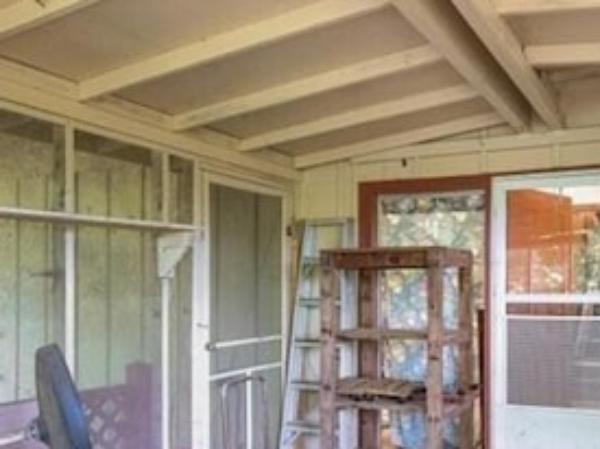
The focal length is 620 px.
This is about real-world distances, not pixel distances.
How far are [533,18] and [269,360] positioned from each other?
2956 millimetres

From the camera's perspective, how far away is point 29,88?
324 centimetres

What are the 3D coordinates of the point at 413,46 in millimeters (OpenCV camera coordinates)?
(547, -825, 2973)

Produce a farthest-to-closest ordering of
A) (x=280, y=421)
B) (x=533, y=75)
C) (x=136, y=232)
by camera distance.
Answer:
1. (x=280, y=421)
2. (x=136, y=232)
3. (x=533, y=75)

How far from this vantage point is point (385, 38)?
2.90 m

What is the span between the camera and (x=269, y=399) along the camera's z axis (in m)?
4.57

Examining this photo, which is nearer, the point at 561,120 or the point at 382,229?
the point at 561,120

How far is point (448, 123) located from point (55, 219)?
239 cm

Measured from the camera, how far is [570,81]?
12.8 feet

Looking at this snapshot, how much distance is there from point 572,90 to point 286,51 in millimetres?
1995

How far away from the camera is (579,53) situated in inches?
114

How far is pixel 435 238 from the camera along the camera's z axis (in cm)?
441

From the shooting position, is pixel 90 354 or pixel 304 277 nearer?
pixel 90 354

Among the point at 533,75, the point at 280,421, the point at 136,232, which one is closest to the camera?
the point at 533,75

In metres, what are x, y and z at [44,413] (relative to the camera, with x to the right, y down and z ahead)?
(-0.60, 0.47, 1.64)

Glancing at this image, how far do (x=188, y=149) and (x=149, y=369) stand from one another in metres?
1.32

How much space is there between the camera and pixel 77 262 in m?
3.39

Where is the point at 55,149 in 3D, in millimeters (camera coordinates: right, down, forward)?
(-1124, -339, 3392)

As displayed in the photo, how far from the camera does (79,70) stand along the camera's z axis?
10.8 ft

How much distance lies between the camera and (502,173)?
13.5ft

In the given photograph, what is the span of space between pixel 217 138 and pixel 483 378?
235 cm

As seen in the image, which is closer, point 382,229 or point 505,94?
point 505,94

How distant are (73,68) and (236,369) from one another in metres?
2.06
